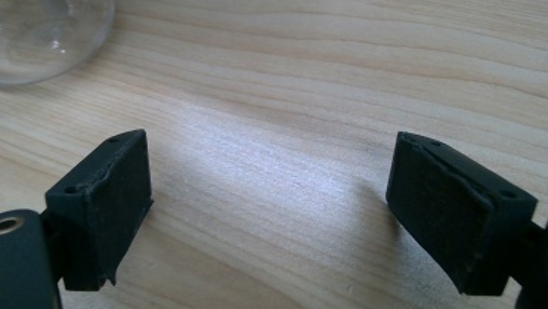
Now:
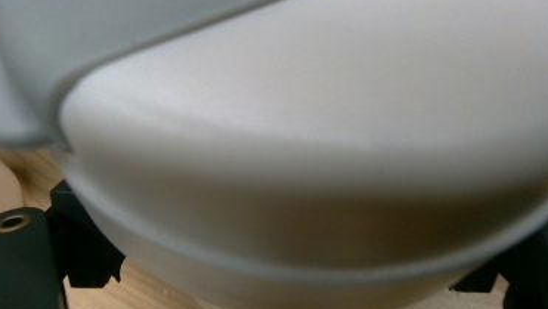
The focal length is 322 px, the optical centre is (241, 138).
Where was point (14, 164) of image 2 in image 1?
out of view
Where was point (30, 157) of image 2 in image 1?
out of view
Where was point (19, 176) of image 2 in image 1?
out of view
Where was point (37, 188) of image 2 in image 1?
out of view
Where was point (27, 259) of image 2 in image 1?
on the gripper
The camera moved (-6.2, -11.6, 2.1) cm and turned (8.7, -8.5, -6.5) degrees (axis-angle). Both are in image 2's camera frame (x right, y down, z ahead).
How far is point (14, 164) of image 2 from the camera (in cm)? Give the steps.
In image 1: out of view, so can't triangulate
Depth ~ 20.5 cm
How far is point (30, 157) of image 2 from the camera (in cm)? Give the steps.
In image 1: out of view, so can't triangulate
Depth ~ 20.8 cm
